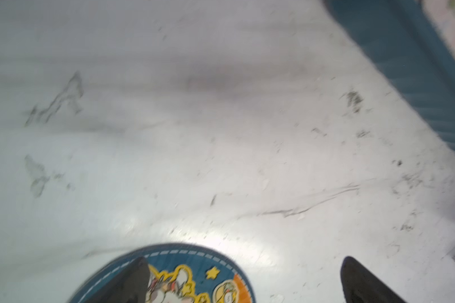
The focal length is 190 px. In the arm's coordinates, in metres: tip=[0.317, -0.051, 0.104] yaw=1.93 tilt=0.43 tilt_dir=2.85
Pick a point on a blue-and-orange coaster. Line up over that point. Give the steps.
Blue-and-orange coaster: at (200, 295)
Going straight down, the gripper lands at: (224, 205)
Error right in the image ≈ -0.025 m
Error up in the image ≈ -0.083 m
Image right, in the arm's axes = (cos(yaw), sin(yaw)) = (cos(1.93), sin(1.93)) = (-0.352, 0.936)
Image up, in the arm's axes = (-sin(yaw), cos(yaw)) = (-0.936, -0.352)
Move = error right × image right + error up × image up = -0.025 × (-0.352, 0.936) + (-0.083) × (-0.936, -0.352) = (0.086, 0.006) m
Goal = tip + move = (0.317, -0.051) + (0.086, 0.006) = (0.403, -0.045) m
Length of the move = √(0.086² + 0.006²) = 0.086 m
Lined up to begin with (within 0.02 m)? 0.086 ≥ 0.02, so no
